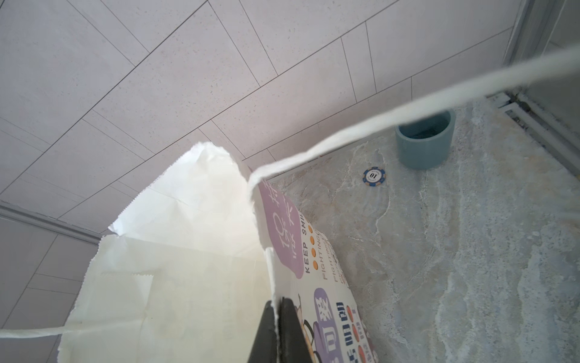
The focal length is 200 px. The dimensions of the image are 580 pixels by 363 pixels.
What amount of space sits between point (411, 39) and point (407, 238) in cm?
29.7

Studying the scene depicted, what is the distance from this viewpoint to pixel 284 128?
0.44 meters

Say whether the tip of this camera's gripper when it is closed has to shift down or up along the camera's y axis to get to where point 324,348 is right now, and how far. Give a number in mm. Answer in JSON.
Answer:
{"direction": "down", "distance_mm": 33}

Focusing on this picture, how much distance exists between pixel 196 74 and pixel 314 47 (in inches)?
7.99

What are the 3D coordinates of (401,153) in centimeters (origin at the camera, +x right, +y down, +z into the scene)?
(21.4, -6.8, 35.7)

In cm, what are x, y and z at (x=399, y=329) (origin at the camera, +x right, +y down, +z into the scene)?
(16.2, 16.8, 27.2)

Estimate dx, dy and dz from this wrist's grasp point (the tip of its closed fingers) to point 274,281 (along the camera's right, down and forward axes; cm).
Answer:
(-0.1, -1.3, 0.1)

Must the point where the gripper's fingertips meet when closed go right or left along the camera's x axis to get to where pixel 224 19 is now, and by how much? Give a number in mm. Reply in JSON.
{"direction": "left", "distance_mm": 78}

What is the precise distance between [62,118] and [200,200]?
0.44 meters

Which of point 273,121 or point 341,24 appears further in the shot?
point 273,121

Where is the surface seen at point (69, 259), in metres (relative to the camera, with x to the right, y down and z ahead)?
(-0.701, 0.195, 0.677)

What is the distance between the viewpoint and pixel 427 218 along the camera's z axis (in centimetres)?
31.6

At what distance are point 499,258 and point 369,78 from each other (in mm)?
316

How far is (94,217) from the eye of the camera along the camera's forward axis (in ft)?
2.18

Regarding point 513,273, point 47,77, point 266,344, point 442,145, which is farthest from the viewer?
point 47,77

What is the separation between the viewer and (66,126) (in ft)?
1.35

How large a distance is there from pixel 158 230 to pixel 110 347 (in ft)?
0.30

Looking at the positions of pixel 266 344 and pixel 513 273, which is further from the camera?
pixel 513 273

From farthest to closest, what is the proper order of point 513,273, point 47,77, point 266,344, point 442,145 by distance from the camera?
point 47,77, point 442,145, point 513,273, point 266,344

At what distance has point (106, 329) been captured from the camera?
0.17m

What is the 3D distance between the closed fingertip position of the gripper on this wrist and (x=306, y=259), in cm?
6.6

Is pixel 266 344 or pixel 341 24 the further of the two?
pixel 341 24

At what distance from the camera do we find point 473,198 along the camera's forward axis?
0.981ft

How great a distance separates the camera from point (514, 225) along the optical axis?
265mm

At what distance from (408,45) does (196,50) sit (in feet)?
1.12

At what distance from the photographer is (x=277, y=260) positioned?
4.24 inches

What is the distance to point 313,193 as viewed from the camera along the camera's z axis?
44.3 centimetres
